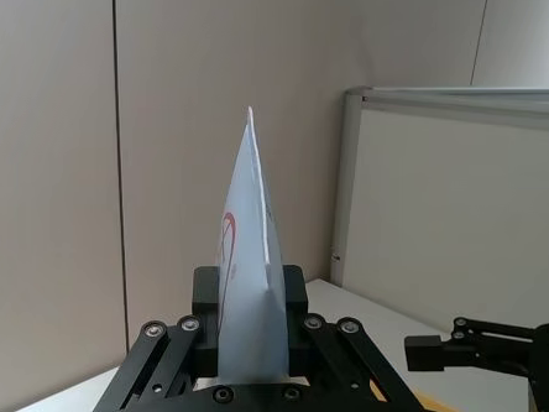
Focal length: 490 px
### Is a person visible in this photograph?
No, nobody is visible.

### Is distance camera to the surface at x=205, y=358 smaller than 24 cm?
yes

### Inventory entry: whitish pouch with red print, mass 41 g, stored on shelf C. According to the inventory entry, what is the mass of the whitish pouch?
41 g

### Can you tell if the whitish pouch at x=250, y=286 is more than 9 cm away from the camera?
yes

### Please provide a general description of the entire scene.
A black mechanical gripper holds a thin, whitish pouch with a red marking upright in the centre of the view. Behind it are a beige panelled wall, a white surface, and what appears to be a framed whiteboard on the right. Part of another black mechanical device is visible at the lower right.

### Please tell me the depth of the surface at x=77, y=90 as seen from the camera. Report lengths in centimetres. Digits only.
49

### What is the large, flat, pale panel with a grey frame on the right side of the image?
It appears to be a whiteboard.

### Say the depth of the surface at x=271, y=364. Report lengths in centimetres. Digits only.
14

